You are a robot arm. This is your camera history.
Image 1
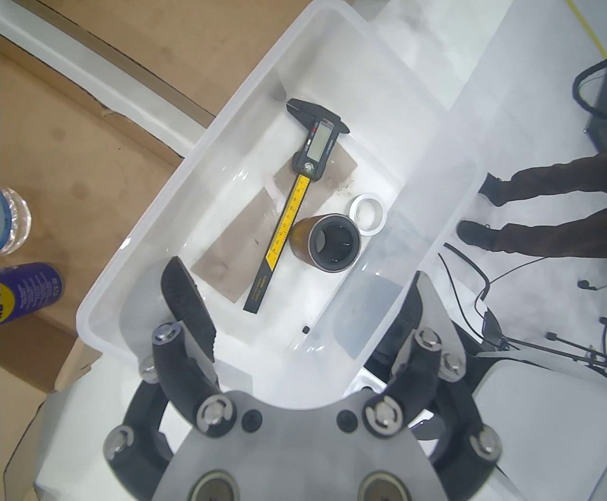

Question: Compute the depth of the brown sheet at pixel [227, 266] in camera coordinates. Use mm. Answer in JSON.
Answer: {"result_mm": 246}

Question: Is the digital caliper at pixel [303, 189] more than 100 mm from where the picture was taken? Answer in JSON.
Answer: {"result": true}

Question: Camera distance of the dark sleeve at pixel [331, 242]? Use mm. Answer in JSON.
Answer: {"result_mm": 246}

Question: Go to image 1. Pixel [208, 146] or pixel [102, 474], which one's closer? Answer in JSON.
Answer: {"result": "pixel [208, 146]"}

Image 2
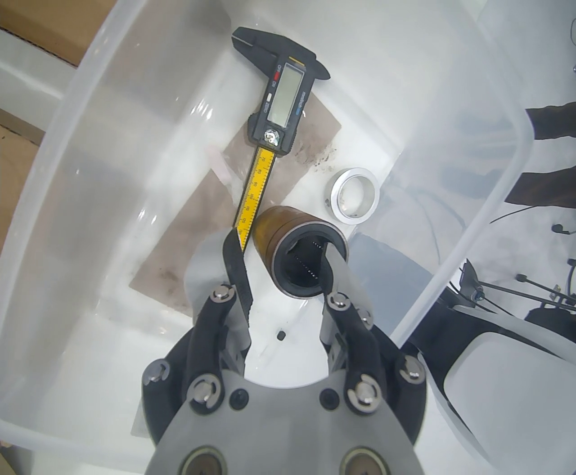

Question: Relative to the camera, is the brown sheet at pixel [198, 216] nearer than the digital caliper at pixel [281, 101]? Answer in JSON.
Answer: {"result": false}

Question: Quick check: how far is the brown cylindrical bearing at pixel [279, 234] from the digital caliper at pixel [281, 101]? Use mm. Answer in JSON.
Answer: {"result_mm": 100}

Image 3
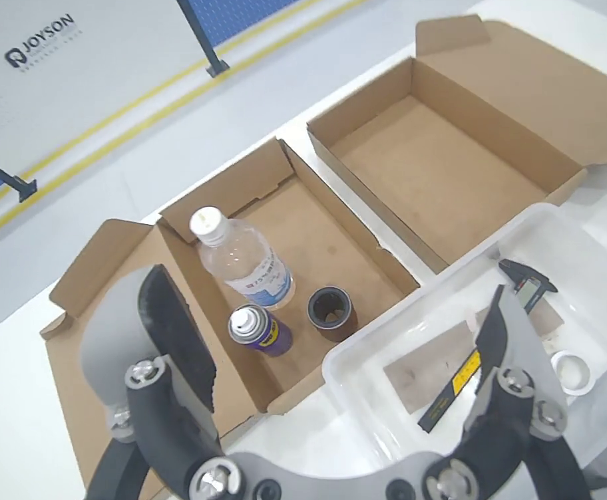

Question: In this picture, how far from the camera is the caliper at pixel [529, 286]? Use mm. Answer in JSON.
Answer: {"result_mm": 351}

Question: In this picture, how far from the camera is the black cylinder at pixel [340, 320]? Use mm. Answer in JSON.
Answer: {"result_mm": 336}

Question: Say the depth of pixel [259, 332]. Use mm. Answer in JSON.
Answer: {"result_mm": 330}

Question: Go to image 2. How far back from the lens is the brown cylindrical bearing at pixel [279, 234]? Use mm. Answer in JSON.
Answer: {"result_mm": 124}

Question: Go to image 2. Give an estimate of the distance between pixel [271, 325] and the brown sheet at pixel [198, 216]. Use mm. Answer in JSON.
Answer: {"result_mm": 129}

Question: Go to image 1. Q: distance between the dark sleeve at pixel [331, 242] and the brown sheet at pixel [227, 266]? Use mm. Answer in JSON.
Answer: {"result_mm": 116}

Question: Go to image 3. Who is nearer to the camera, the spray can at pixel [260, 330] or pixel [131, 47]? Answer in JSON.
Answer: {"result": "spray can at pixel [260, 330]"}

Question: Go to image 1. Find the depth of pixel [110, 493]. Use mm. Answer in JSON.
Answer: {"result_mm": 242}

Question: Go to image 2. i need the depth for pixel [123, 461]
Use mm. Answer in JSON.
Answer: {"result_mm": 226}

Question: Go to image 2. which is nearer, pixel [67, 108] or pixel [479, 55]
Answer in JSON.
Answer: {"result": "pixel [67, 108]"}

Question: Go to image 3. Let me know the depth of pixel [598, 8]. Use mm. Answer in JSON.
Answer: {"result_mm": 1585}

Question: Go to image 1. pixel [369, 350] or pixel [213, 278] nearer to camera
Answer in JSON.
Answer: {"result": "pixel [369, 350]"}

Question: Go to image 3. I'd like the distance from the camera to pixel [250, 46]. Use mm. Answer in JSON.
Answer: {"result_mm": 2272}

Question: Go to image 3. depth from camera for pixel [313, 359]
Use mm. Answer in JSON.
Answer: {"result_mm": 394}

